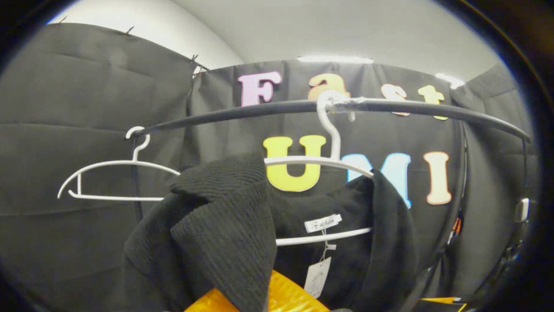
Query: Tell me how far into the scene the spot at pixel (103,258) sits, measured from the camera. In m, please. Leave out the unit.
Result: 0.431
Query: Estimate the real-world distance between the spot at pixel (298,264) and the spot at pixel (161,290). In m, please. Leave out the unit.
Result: 0.157
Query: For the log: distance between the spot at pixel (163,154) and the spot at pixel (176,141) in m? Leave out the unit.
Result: 0.134
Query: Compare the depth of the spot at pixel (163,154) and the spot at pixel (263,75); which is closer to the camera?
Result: spot at pixel (163,154)
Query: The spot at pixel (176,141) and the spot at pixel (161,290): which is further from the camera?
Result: spot at pixel (176,141)
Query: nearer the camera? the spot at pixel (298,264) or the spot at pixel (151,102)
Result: spot at pixel (298,264)
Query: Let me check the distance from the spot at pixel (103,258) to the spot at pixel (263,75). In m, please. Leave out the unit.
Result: 1.490
